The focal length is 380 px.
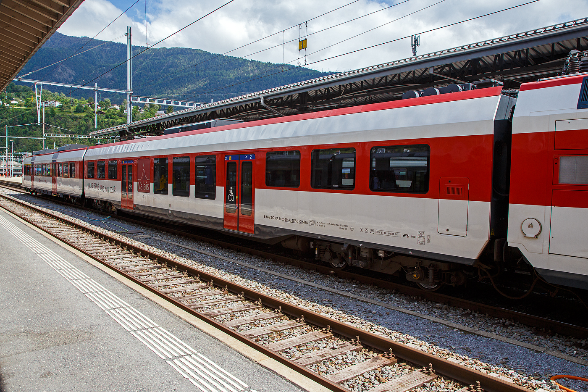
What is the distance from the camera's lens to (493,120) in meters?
5.27

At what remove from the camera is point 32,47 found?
9.56m

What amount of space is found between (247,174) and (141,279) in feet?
11.5

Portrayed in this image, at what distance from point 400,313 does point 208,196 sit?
6.66 metres

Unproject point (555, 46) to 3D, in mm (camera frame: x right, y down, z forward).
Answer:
(6895, -3954, 9984)

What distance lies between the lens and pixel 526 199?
4.98 m

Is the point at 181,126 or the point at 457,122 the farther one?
the point at 181,126

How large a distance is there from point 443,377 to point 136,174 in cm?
1347

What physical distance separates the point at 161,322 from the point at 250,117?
18.2 meters

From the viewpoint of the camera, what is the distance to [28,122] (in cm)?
7744

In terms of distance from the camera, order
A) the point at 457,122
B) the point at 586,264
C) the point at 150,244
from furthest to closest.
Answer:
the point at 150,244 > the point at 457,122 > the point at 586,264

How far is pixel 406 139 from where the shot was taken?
6.23 metres

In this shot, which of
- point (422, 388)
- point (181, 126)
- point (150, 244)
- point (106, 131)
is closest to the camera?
point (422, 388)

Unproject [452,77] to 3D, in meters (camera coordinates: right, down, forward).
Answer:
(4.97, -3.72, 11.89)

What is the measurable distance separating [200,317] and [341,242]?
309 centimetres

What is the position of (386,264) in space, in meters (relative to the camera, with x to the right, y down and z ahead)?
(1.73, 1.29, 7.07)

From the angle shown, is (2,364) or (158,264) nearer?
(2,364)

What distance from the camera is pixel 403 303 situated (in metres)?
6.32

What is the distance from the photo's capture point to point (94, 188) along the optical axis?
60.9 ft

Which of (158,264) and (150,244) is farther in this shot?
(150,244)

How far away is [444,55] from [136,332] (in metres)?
9.97

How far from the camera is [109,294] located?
6.32 meters

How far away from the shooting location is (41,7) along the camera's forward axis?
741 cm
